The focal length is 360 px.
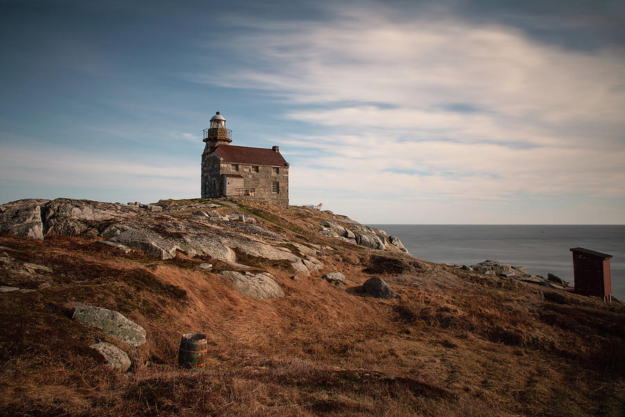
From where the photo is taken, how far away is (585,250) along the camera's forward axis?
26906 millimetres

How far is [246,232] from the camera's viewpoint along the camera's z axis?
27.3 meters

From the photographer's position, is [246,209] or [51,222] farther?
[246,209]

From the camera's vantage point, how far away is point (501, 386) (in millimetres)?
9820

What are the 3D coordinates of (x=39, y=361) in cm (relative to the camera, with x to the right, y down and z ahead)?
(-514, 287, 671)

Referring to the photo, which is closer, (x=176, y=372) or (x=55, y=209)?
(x=176, y=372)

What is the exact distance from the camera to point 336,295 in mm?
17547

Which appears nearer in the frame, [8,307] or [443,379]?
[8,307]

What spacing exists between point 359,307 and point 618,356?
9.57 metres

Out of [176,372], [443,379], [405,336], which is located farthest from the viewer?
[405,336]

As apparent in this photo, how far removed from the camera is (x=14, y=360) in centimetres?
650

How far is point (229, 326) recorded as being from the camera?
11844 millimetres

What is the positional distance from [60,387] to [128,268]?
23.4 feet

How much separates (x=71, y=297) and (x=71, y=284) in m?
1.49

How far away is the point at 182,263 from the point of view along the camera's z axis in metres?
16.0

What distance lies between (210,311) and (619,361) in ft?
46.8

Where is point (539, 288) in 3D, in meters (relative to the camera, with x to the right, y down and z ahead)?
(16.73, 5.85, 26.25)

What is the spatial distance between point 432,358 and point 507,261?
69.4m

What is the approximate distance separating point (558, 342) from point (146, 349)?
14.7 meters

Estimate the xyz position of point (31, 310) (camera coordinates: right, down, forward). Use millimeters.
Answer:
(-6550, 2372, 8320)

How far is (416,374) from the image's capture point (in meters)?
10.1

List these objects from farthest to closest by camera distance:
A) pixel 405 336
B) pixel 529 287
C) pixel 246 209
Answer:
1. pixel 246 209
2. pixel 529 287
3. pixel 405 336

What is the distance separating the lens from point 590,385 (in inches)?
410
